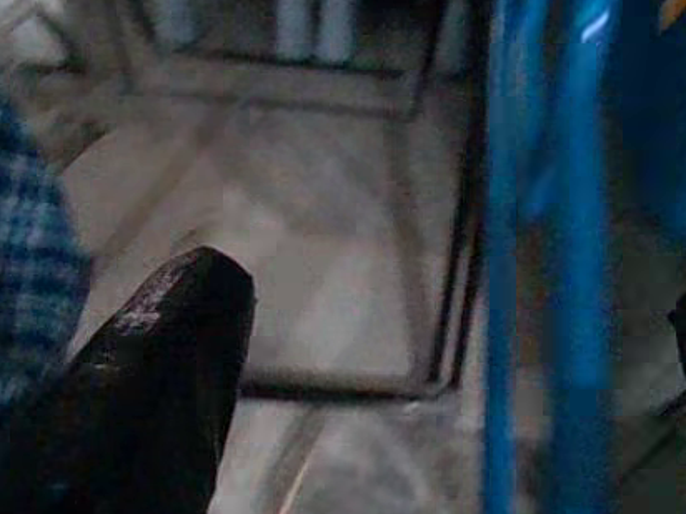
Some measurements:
Of the spot at (178, 356) and the spot at (302, 300), the one farther from the camera is the spot at (302, 300).
The estimated depth of the spot at (245, 195) from the camera is 110 centimetres.
The spot at (242, 499) sits 78 centimetres from the camera.
From the spot at (678, 205) to the spot at (302, 300) it is 57 centimetres.
The picture puts the spot at (678, 205) at a depth of 50 centimetres.
From the lens, the spot at (332, 405) is about 85 centimetres away.
From the lens, the spot at (380, 298) is about 97 centimetres away.
